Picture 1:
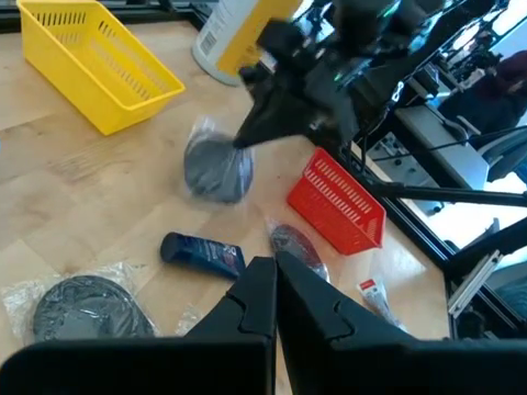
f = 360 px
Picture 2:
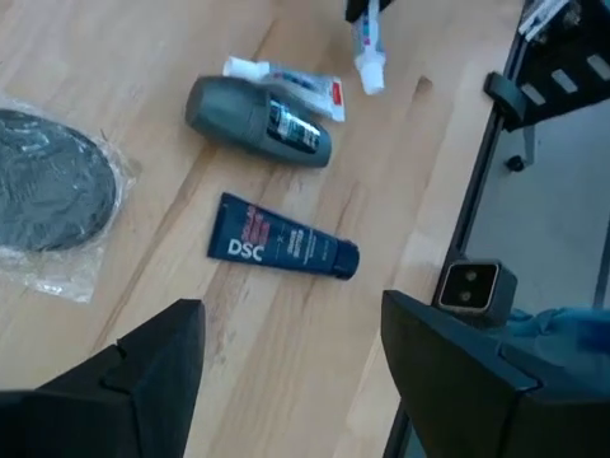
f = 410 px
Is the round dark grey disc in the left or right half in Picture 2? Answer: Left
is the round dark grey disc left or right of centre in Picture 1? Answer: Left
